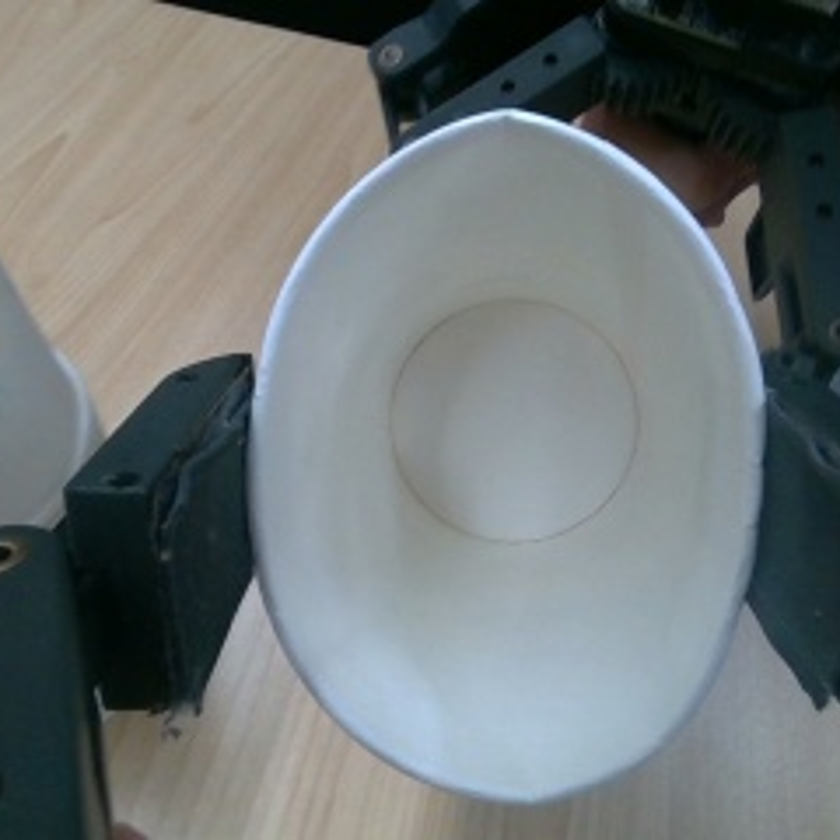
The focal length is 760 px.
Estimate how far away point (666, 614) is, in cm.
9.7
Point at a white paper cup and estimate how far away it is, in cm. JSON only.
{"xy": [505, 407], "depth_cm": 14.0}
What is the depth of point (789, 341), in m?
0.149
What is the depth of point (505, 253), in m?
0.113
